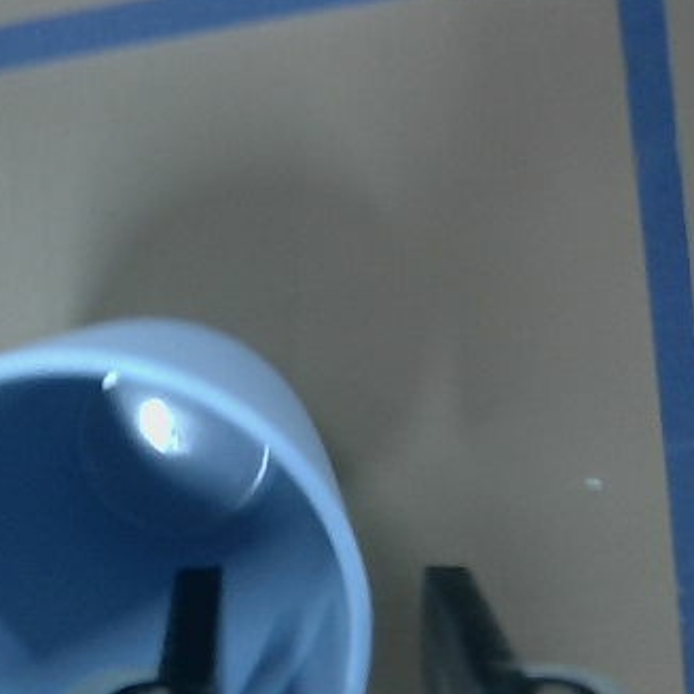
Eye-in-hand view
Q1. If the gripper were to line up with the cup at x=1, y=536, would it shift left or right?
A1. left

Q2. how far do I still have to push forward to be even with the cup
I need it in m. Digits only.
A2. 0.037

